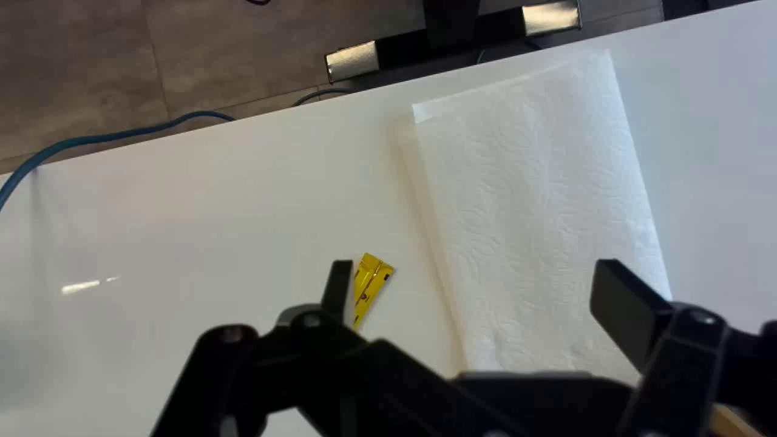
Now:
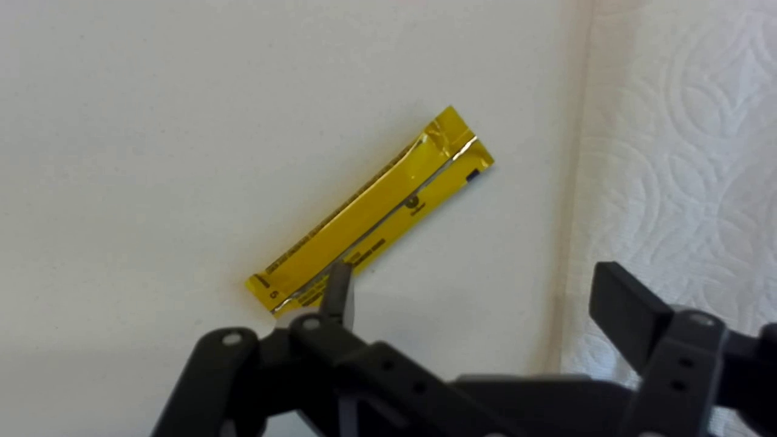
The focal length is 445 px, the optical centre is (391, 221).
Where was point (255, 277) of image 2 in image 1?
hidden
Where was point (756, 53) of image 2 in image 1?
[484, 189]
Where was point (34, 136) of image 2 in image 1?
[224, 314]
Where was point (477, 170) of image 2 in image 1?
[388, 274]
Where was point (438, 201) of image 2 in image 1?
[374, 294]
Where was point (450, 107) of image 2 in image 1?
[366, 253]
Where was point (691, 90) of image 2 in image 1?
[465, 212]
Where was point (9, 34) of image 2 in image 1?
[208, 281]
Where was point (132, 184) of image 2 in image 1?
[260, 321]
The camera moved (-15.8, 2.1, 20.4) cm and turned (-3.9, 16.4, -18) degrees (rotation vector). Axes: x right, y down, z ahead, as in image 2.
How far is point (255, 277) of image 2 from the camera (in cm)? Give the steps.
Same point in image 1: hidden, so can't triangulate
Depth by eye ~ 17.5 cm
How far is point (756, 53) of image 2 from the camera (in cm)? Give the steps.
Same point in image 1: (484, 189)
Lens distortion: small
Without the rotation = (484, 189) rotated by (3.9, -16.4, 18) degrees = (367, 170)
Disparity in x = 367 - 756 = -389 px
Pixels from centre = 367 - 391 = -24 px
Depth = (focal length * move right - pixels from centre * move ahead) / disparity = (445 * (-15.8) - (-24) * 20.4) / (-389) = (-7031 - (-489.6)) / (-389) = -6541.4 / (-389) = 16.8 cm
